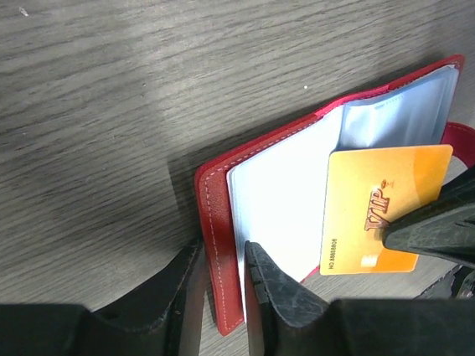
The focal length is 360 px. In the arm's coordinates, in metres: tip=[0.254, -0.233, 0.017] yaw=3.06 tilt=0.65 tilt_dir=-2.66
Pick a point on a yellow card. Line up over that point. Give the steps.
Yellow card: pixel (384, 180)
Going straight down, the gripper lands at: (220, 246)
Offset right in the picture: about 0.082 m
Offset up in the picture: about 0.013 m
Picture right, in the arm's axes = (cos(yaw), sin(yaw)) = (cos(3.06), sin(3.06)) = (-0.997, 0.082)
Picture up, in the arm's axes = (-sin(yaw), cos(yaw)) = (-0.082, -0.997)
Move = offset right * picture right + offset up * picture up = 0.082 * (-0.997, 0.082) + 0.013 * (-0.082, -0.997) = (-0.083, -0.006) m
Goal = tip + move = (0.254, -0.233) + (-0.083, -0.006) = (0.171, -0.239) m
Length of the move = sqrt((-0.083)^2 + (-0.006)^2) = 0.083 m
Lined up before moving (within 0.02 m)? 0.083 >= 0.02, so no
